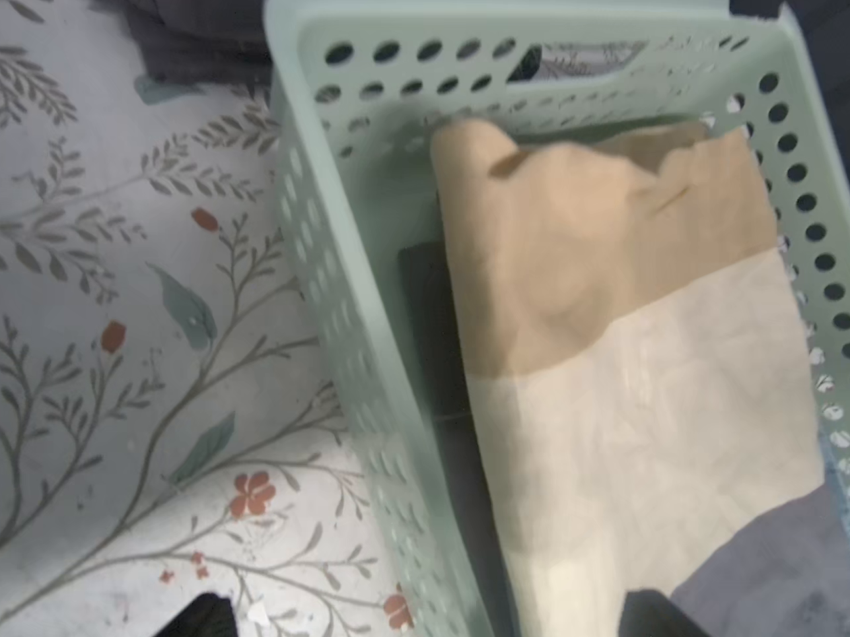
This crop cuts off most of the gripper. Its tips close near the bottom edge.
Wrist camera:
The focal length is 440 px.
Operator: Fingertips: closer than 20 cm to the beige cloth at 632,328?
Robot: yes
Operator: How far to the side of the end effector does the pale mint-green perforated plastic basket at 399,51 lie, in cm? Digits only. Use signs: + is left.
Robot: 0.7
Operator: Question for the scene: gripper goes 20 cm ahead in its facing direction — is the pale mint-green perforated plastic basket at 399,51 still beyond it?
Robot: no
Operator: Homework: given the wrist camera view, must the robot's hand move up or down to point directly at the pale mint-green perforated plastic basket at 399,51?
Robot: up
